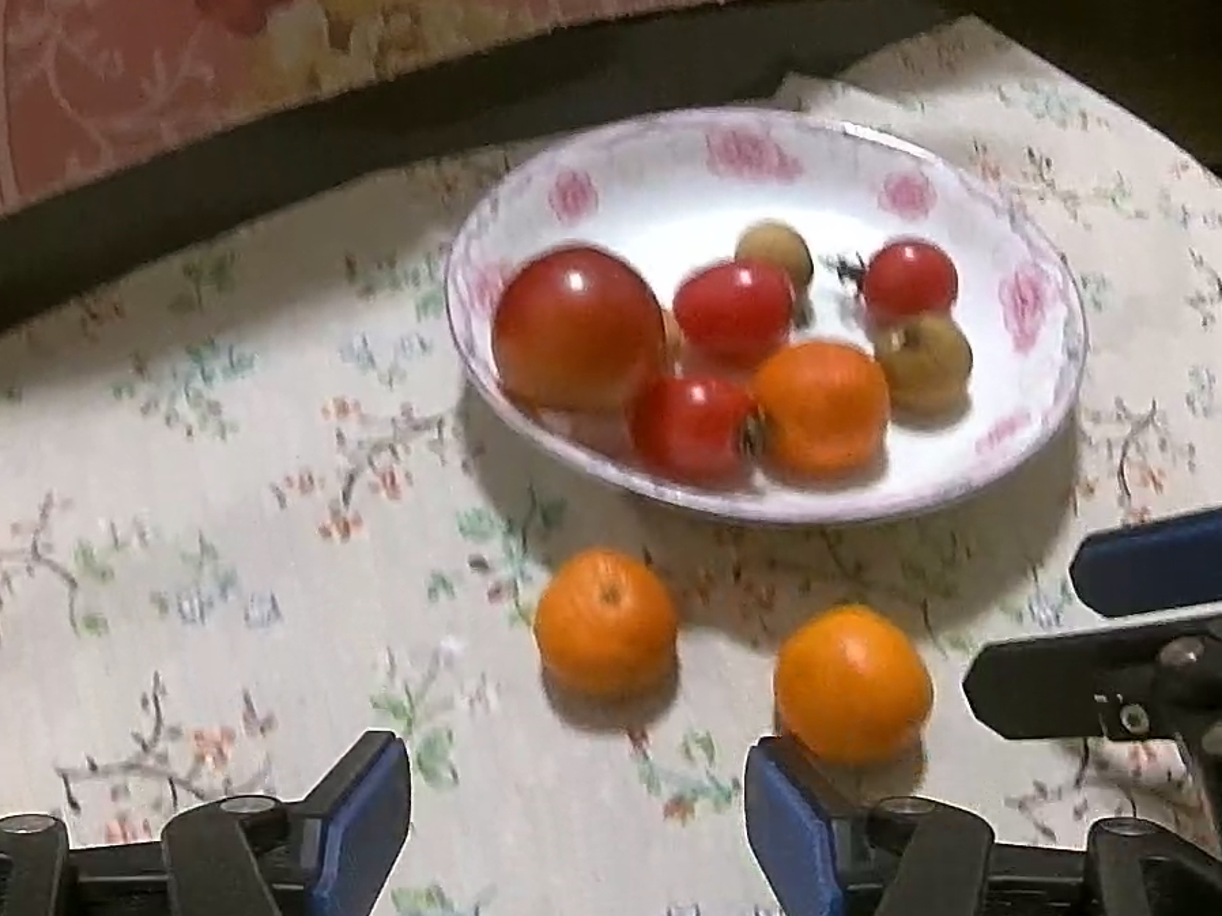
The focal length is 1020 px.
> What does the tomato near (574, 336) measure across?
0.04 m
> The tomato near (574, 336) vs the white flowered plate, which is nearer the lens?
The tomato
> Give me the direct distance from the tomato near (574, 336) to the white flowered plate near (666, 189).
0.13 m
